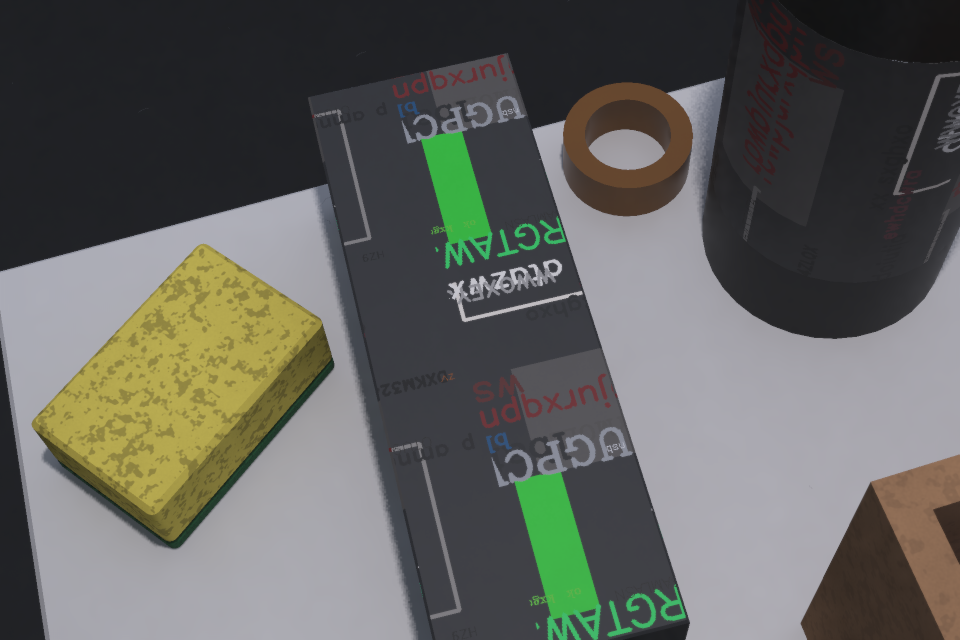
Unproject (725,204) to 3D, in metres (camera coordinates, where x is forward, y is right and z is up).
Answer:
(0.494, 0.083, 0.039)

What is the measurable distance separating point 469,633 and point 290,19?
113.6 centimetres

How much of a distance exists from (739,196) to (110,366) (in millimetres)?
217

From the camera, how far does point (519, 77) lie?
55.31 inches

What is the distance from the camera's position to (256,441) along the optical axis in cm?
49.8

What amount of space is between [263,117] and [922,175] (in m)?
1.03

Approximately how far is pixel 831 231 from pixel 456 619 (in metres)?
0.17

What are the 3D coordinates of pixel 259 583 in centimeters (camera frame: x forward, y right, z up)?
(48.5, -7.3, -8.8)

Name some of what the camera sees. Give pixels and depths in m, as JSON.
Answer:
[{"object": "sponge", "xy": [187, 394], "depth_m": 0.481}]

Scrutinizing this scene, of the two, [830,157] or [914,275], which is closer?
[830,157]

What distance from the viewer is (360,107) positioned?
49.0 cm

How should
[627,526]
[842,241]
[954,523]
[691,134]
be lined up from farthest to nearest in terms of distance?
[691,134], [842,241], [627,526], [954,523]

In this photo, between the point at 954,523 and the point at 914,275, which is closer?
the point at 954,523

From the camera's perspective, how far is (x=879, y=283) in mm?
486

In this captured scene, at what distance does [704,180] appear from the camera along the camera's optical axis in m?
0.55

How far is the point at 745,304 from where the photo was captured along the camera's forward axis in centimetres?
52.3

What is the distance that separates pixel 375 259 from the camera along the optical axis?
0.46 metres

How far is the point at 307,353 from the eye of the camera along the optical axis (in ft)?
1.63
